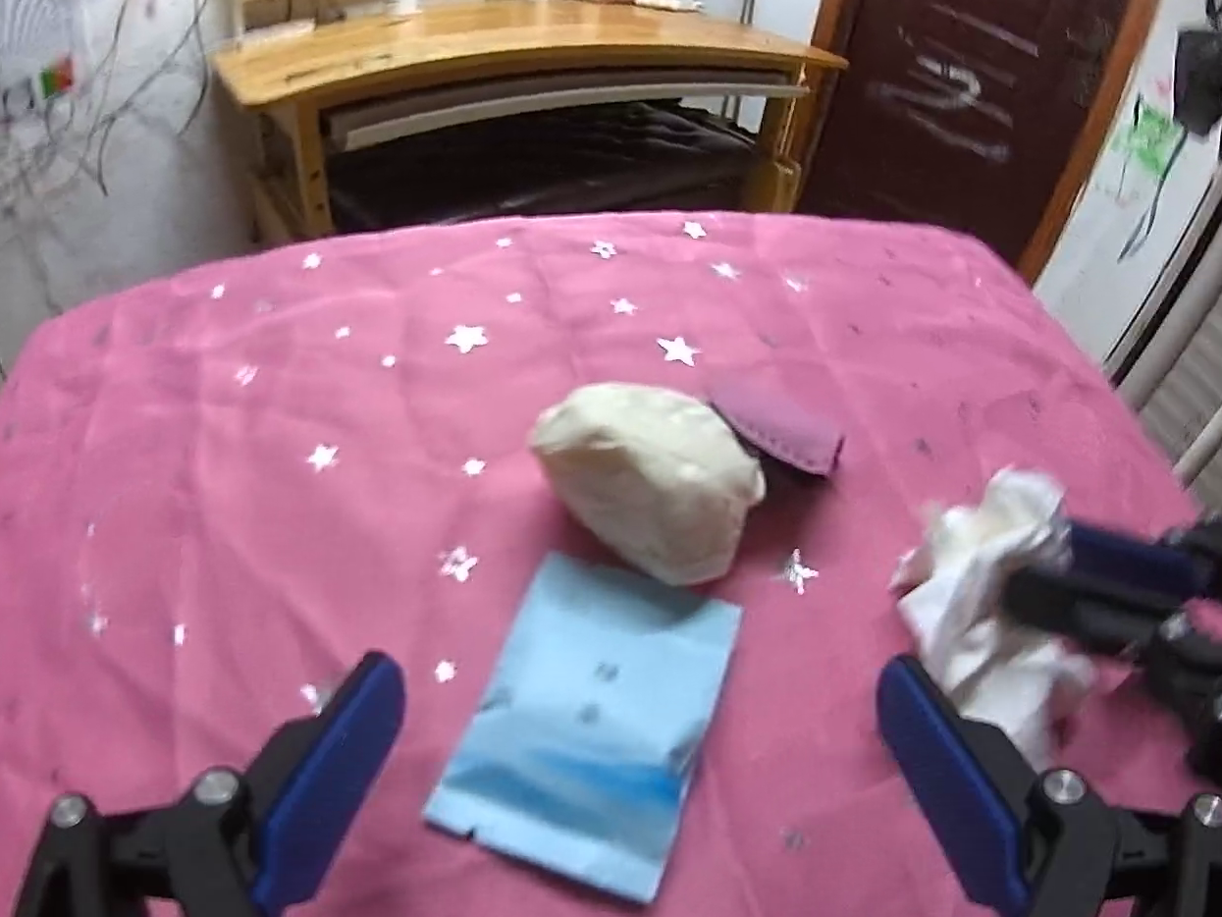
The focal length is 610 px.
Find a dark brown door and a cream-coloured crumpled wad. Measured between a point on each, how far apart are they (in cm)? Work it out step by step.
Dark brown door: at (975, 60), depth ≈ 114.5 cm
Cream-coloured crumpled wad: at (651, 492), depth ≈ 13.1 cm
Offset in the image plane ≈ 153.4 cm
Depth offset = 114.5 - 13.1 = 101.4 cm
Distance = √(offset in the image plane² + depth offset²) = √(153.4² + 101.4²) = 183.9 cm
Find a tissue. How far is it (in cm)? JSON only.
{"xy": [984, 590], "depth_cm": 13.0}
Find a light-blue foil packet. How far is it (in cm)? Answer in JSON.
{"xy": [592, 728], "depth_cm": 11.7}
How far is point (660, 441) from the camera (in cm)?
13.6
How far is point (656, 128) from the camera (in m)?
1.141
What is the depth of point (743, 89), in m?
0.919
